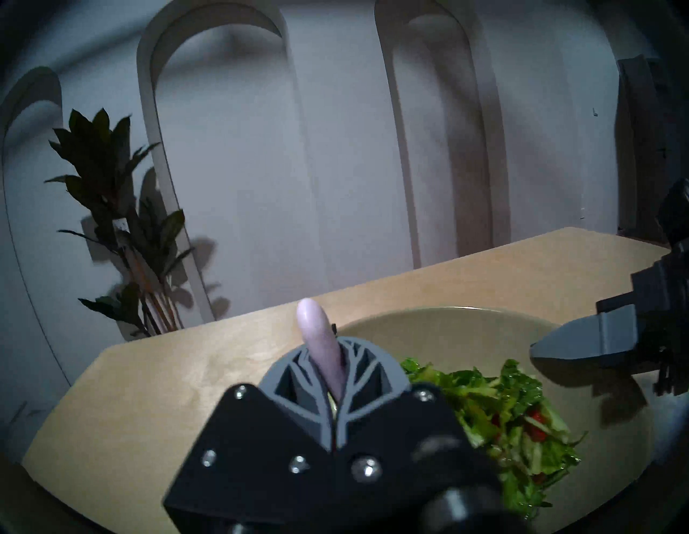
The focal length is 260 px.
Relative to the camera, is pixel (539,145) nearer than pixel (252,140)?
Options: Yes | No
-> No
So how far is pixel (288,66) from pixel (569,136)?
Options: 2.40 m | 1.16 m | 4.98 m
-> 2.40 m
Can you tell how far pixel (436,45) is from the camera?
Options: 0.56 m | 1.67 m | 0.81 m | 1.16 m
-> 1.67 m
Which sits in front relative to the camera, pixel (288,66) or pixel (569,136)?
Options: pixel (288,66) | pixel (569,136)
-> pixel (288,66)
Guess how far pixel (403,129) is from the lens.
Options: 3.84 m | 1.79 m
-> 1.79 m
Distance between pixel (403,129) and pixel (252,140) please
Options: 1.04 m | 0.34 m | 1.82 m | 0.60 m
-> 1.04 m
